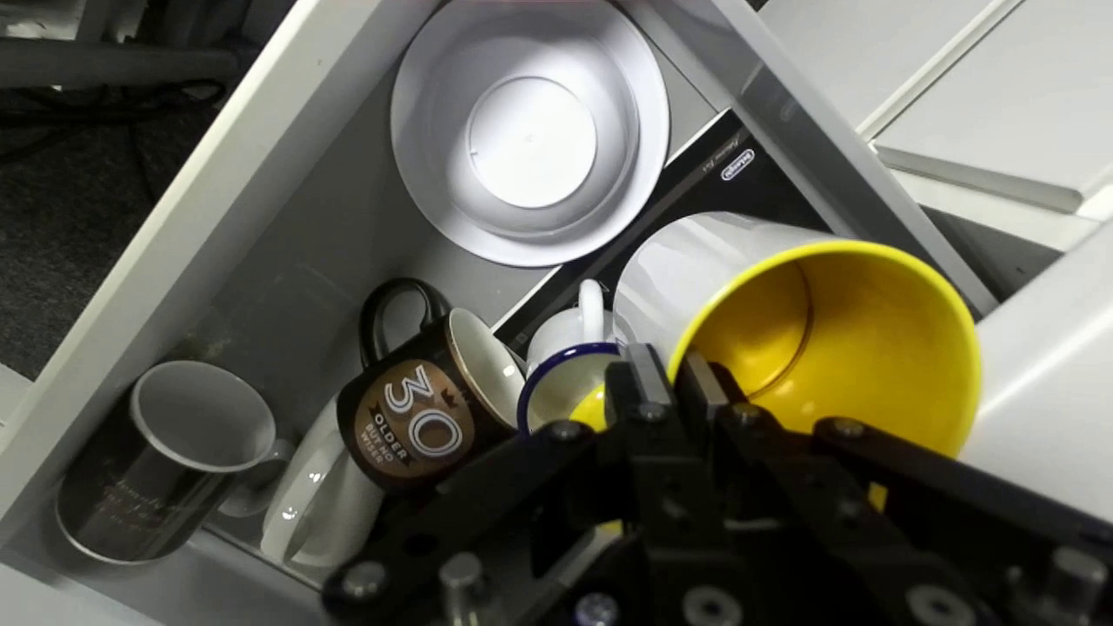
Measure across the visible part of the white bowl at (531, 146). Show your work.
Physical size ≈ 16.5 cm
Opposite edges: (392, 133), (667, 133)
Apparent size = 667 - 392 = 275 px
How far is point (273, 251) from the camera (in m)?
0.384
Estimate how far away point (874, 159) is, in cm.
31.1
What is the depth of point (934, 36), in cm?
43.0
